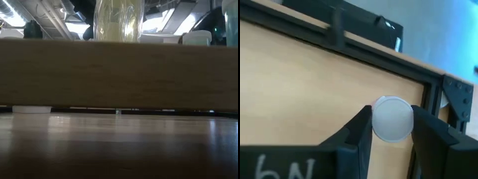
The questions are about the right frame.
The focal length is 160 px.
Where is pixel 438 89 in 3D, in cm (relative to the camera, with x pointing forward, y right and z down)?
(23.4, 12.2, 0.0)

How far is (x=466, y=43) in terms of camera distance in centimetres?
121.2

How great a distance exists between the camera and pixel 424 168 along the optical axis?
79 millimetres

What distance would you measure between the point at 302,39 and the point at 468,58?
1383 mm

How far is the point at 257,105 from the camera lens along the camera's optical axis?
0.628ft

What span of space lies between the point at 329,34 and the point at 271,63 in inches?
3.10

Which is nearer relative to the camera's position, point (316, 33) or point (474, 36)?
point (316, 33)

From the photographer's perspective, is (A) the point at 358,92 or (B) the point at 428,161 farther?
(A) the point at 358,92

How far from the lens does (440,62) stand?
110.1cm

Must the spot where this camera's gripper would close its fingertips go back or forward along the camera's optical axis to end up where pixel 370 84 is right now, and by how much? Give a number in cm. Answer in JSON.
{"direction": "forward", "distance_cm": 12.3}

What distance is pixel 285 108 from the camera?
0.199 m

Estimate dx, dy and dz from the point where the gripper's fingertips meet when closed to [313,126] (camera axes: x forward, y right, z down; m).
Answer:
(0.096, -0.076, 0.027)

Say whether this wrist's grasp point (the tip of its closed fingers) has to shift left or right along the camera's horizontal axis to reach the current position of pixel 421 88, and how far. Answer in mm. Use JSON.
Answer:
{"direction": "right", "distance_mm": 82}

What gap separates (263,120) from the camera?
19.1 cm

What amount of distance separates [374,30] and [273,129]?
0.612 feet

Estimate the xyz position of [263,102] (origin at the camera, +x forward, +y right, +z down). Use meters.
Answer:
(0.193, -0.110, 0.015)

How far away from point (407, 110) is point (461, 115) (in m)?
0.191

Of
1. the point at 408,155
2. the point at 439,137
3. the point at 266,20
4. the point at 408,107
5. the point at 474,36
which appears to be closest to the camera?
the point at 439,137

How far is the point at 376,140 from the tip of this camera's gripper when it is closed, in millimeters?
126

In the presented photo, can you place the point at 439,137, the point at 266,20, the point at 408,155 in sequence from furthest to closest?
the point at 408,155 → the point at 266,20 → the point at 439,137

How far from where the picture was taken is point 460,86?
235 millimetres

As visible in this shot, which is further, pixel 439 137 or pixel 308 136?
pixel 308 136

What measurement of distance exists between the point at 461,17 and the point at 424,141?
5.044 ft

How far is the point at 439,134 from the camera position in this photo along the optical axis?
0.066 m

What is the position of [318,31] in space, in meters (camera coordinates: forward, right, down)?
(0.208, -0.051, -0.073)

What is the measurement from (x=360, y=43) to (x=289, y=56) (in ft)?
0.298
